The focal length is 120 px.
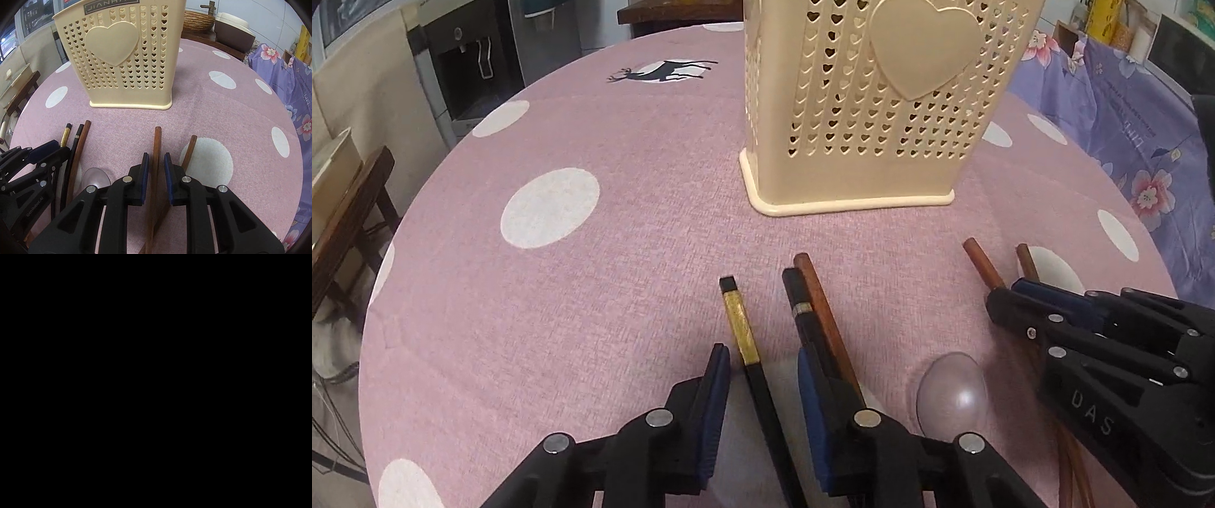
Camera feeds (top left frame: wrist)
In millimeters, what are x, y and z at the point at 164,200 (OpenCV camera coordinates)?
(8, 75, 104)

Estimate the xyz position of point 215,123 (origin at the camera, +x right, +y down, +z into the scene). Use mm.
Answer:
(86, -3, 158)

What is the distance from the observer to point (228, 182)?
111 millimetres

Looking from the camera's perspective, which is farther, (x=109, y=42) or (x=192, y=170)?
(x=192, y=170)

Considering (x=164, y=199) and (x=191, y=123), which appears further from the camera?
(x=191, y=123)

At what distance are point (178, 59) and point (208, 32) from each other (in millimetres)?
582

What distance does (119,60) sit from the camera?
0.11 meters

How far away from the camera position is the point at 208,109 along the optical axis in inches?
6.82

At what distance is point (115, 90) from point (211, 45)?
1.969ft

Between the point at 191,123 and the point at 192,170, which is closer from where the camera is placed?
the point at 192,170

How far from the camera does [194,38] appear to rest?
19.05 inches

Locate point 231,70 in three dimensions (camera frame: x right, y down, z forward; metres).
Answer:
(0.211, -0.156, 0.261)

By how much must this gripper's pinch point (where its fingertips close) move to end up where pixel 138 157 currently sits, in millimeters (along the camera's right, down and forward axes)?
(-21, -1, 1)

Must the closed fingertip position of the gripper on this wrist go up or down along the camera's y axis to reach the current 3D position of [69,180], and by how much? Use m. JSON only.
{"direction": "down", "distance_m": 0.029}

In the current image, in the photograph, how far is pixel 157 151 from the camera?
131 mm

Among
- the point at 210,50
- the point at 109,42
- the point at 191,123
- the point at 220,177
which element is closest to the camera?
the point at 109,42

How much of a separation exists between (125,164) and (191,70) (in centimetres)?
23.1

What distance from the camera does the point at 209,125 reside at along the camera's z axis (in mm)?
156

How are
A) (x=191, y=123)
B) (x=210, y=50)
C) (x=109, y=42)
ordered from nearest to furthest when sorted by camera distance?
(x=109, y=42), (x=191, y=123), (x=210, y=50)

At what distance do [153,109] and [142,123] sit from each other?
29 mm

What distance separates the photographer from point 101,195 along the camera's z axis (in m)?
0.06

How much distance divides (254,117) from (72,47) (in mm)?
295

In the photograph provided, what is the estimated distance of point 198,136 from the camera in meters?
0.15

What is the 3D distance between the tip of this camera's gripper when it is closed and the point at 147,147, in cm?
1.9

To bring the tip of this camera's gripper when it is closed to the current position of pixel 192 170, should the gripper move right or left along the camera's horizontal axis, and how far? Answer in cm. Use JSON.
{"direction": "right", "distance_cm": 3.9}

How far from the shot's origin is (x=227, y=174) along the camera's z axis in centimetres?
11.6

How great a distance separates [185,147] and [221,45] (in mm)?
616
